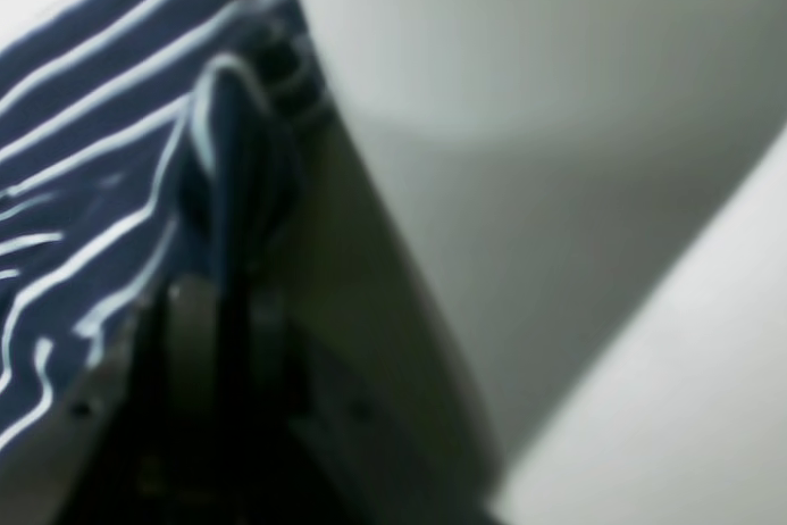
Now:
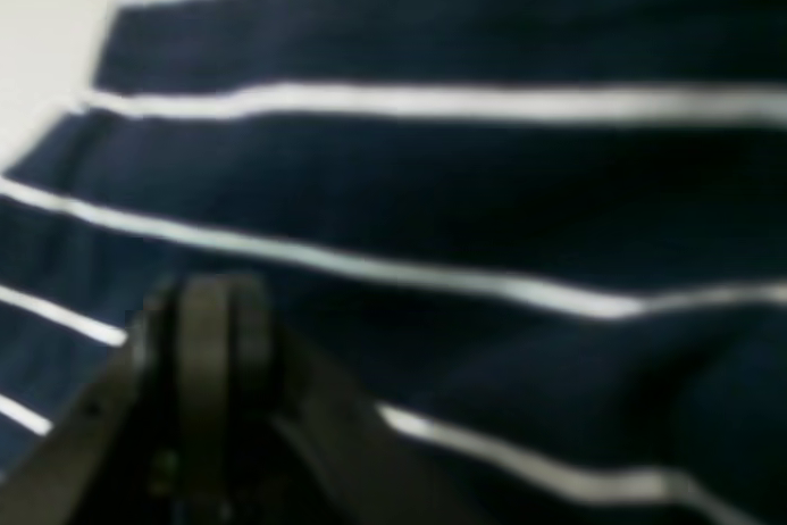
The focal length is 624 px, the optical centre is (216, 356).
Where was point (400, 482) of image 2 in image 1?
on the gripper
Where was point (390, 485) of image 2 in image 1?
on the gripper
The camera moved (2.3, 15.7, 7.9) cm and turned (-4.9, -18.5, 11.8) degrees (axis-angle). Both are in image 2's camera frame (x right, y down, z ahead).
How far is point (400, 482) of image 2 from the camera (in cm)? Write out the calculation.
Same point in image 1: it moves with the camera, so can't triangulate
Estimated depth ≈ 7.1 cm
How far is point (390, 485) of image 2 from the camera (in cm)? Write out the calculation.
Same point in image 1: it moves with the camera, so can't triangulate
Estimated depth ≈ 7.1 cm
